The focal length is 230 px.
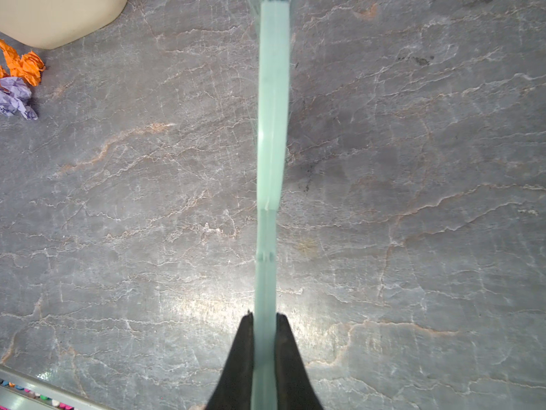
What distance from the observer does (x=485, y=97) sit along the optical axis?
19.4 cm

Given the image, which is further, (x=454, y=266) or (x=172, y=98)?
(x=172, y=98)

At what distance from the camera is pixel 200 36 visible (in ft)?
0.815

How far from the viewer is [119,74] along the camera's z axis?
269 mm

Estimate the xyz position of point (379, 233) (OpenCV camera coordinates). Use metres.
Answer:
(0.092, 0.023, 0.205)

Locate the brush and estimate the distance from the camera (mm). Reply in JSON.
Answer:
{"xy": [271, 142], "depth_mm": 77}

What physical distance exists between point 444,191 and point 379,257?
0.073 meters

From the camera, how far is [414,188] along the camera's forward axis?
0.661 ft

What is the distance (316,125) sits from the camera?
0.219m

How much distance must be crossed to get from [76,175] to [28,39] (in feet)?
0.560

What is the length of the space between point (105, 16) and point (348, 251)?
37.6cm

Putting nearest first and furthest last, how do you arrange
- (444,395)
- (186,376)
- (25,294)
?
1. (444,395)
2. (186,376)
3. (25,294)

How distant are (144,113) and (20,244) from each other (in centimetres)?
24.0

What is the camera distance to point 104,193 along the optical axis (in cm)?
26.6

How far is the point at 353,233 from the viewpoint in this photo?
0.209 m

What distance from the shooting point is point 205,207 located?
9.39 inches

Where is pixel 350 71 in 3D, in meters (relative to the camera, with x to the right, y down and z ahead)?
(0.072, -0.116, 0.215)

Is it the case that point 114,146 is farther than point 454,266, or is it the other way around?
point 114,146
